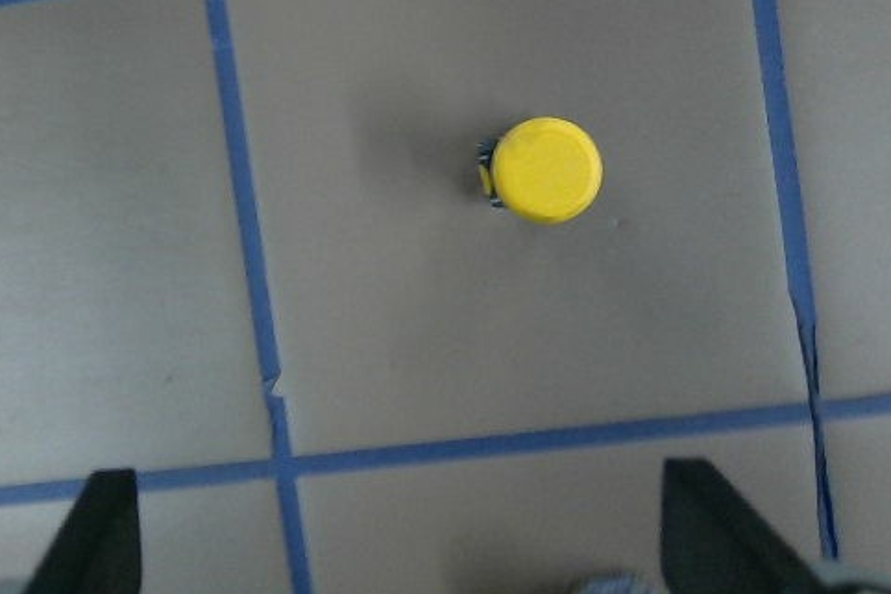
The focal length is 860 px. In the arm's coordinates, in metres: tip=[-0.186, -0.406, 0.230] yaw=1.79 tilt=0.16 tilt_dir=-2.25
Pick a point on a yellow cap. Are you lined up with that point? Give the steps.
Yellow cap: pixel (546, 163)
Spot straight below the gripper: (411, 303)
Offset right in the image ≈ 0.051 m
Offset up in the image ≈ 0.060 m
Image right, in the arm's axes = (cos(yaw), sin(yaw)) = (cos(1.79), sin(1.79)) = (-0.217, 0.976)
Image up, in the arm's axes = (-sin(yaw), cos(yaw)) = (-0.976, -0.217)
Move = offset right × image right + offset up × image up = 0.051 × (-0.217, 0.976) + 0.060 × (-0.976, -0.217) = (-0.070, 0.037) m
Goal = tip + move = (-0.186, -0.406) + (-0.070, 0.037) = (-0.256, -0.369) m
Distance to move = √((-0.070)² + 0.037²) = 0.079 m
Lined up (within 0.02 m)? 0.079 ≥ 0.02, so no
